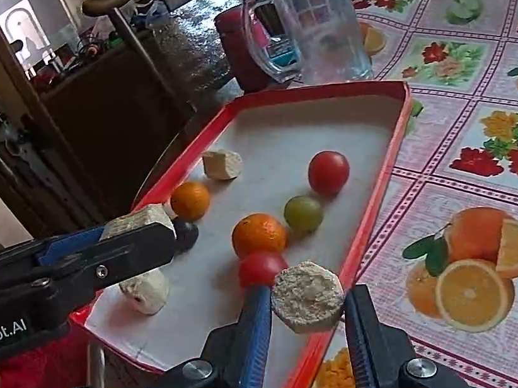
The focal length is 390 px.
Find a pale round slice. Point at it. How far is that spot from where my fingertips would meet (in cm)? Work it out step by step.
Where the fingertips would meet: pixel (306, 303), depth ≈ 12.9 cm
Pale round slice: pixel (307, 293), depth ≈ 11.8 cm
Ahead = object depth - fingertip depth = 11.8 - 12.9 = -1.1 cm
Right of the fingertips ≈ 0.0 cm
Down from the fingertips ≈ -0.6 cm
Total distance = √(ahead² + right² + down²) = √((-1.1)² + 0.0² + (-0.6)²) = 1.3 cm
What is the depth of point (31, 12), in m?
1.070
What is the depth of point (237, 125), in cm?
42.2
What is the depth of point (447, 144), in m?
0.300
